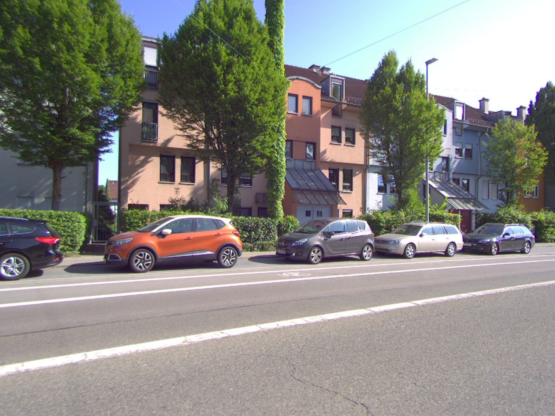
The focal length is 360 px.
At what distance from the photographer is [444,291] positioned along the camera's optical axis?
23.3 ft

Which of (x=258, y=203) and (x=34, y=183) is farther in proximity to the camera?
(x=258, y=203)

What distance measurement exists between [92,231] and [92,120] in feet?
25.5

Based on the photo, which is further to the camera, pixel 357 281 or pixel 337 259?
pixel 337 259

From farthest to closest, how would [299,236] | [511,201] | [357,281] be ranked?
[511,201], [299,236], [357,281]

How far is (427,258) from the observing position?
14.4 m

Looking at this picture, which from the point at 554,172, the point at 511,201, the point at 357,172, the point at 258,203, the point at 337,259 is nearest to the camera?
the point at 337,259

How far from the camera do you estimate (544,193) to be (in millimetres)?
35193

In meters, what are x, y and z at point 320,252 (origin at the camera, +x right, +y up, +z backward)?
(1.54, -1.54, -12.97)

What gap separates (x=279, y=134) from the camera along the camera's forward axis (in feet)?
54.2

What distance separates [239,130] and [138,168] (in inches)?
297

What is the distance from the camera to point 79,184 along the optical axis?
57.6ft

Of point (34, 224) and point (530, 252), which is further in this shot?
point (530, 252)

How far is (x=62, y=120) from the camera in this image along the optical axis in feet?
42.0

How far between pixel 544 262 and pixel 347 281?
8477 mm

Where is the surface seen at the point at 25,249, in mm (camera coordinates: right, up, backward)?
(-5993, -949, -8279)

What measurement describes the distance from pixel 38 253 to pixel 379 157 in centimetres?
1815

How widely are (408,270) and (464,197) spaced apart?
59.0ft

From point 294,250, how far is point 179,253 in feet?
13.2

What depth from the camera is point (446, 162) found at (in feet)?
90.8

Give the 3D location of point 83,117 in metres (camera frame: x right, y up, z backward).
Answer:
(-7.63, 3.41, -13.81)

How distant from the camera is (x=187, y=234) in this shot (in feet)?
34.3

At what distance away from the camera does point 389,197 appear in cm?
2649
